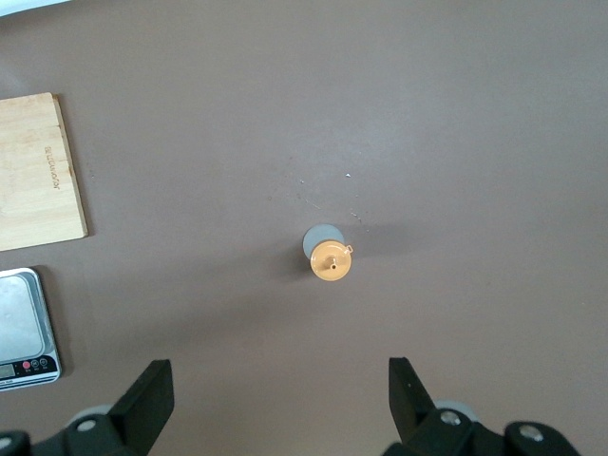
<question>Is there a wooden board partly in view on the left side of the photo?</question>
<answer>Yes, there is.</answer>
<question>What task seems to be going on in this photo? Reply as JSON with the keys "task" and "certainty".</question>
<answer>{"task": "a robot or hand-held gripper appears to be approaching objects on a flat surface, possibly to pick one up", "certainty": "low"}</answer>
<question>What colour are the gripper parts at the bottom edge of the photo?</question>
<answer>Mostly black.</answer>
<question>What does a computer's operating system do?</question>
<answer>It manages the computer's hardware and lets other programs run on it.</answer>
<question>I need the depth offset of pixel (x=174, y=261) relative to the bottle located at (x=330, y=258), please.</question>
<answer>15.9 centimeters</answer>
